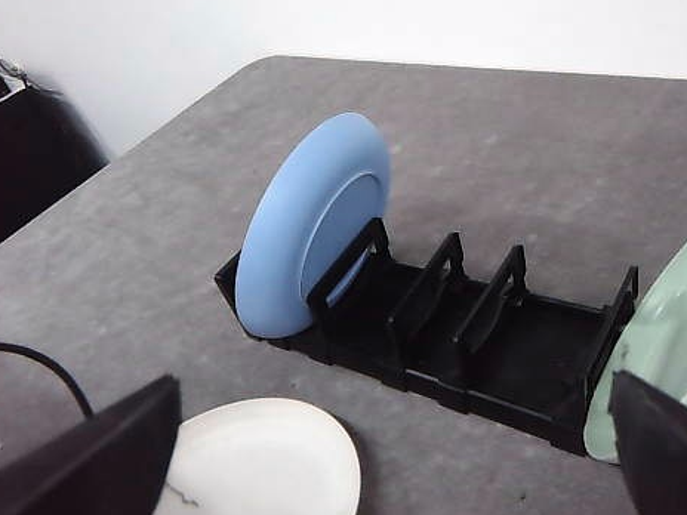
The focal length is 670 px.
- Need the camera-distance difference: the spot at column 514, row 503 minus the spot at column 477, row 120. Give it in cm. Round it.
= -36
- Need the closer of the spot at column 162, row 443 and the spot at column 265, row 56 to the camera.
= spot at column 162, row 443
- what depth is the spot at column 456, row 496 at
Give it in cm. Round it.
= 45
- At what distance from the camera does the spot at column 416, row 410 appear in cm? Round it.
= 52
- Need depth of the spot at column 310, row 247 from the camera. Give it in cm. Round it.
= 50
